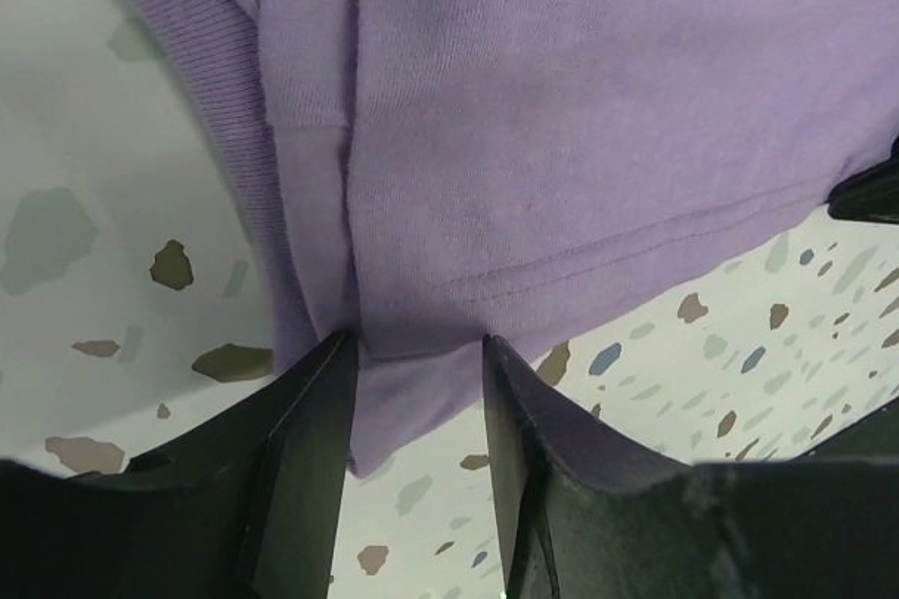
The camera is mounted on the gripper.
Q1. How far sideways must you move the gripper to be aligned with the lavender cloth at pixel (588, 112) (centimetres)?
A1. 4.1 centimetres to the right

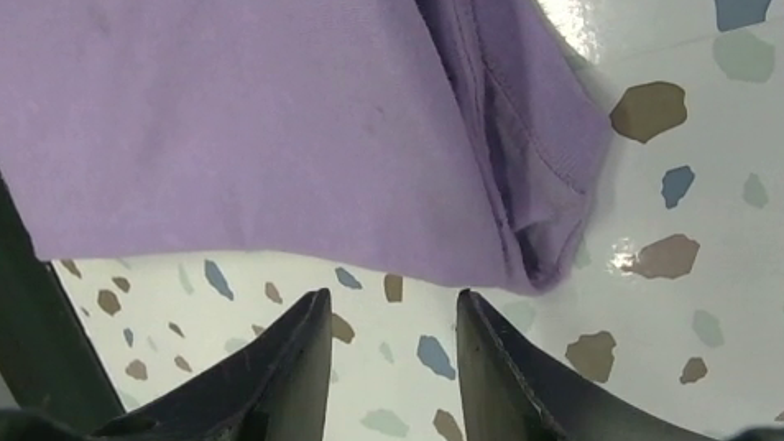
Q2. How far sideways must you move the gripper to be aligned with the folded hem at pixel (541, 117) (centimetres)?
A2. 3.8 centimetres to the right

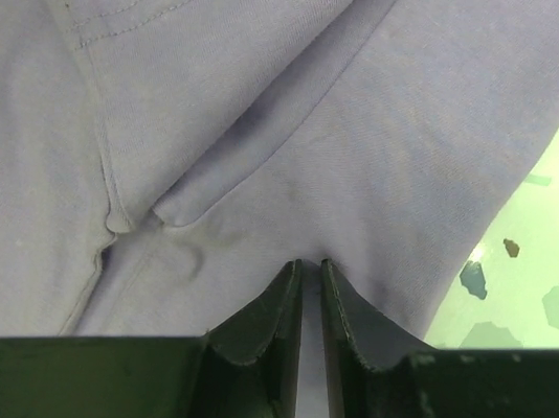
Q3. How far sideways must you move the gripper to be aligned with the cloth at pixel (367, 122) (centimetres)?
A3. 1.9 centimetres to the right

